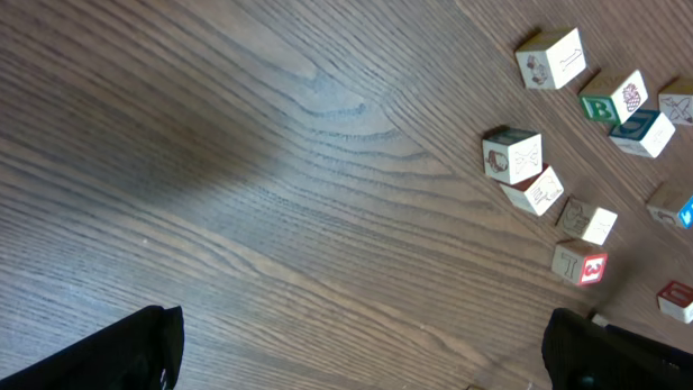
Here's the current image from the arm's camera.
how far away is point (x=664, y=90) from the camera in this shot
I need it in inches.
13.5 inches
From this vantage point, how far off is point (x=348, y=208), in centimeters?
26.5 centimeters
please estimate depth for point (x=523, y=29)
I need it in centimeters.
27.2 centimeters
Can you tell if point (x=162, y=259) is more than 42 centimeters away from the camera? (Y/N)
N
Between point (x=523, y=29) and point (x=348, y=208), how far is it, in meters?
0.188 meters
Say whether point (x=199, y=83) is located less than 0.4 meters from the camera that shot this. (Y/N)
Y
